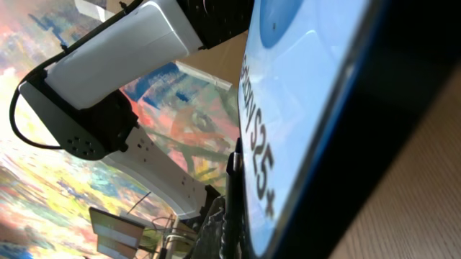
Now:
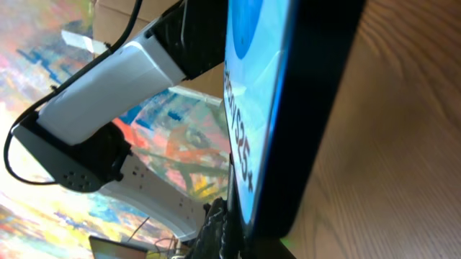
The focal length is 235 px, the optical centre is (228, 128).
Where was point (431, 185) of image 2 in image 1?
[451, 184]
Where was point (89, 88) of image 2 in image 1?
[100, 49]
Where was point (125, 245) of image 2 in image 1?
[123, 220]
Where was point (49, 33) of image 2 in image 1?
[62, 0]
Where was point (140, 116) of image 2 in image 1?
[148, 93]
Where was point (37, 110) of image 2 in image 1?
[45, 69]
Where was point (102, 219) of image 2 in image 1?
[103, 192]
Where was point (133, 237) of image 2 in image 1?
[131, 212]
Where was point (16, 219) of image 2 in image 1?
[21, 184]
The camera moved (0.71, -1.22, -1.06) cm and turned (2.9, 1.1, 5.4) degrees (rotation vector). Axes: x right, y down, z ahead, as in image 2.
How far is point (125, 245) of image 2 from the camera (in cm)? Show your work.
In image 1: (123, 220)
Lens distortion: small
Corrected for the turn = (123, 220) rotated by (-2.9, -1.1, -5.4) degrees = (125, 245)
Shift in x = 125 - 125 = 0 px, too small to triangulate
Estimated depth: about 148.9 cm
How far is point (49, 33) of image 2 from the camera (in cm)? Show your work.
In image 1: (62, 0)
Lens distortion: small
Corrected for the turn = (62, 0) rotated by (-2.9, -1.1, -5.4) degrees = (49, 29)
Shift in y = 29 - 33 = -4 px, too small to triangulate
Estimated depth: about 82.0 cm
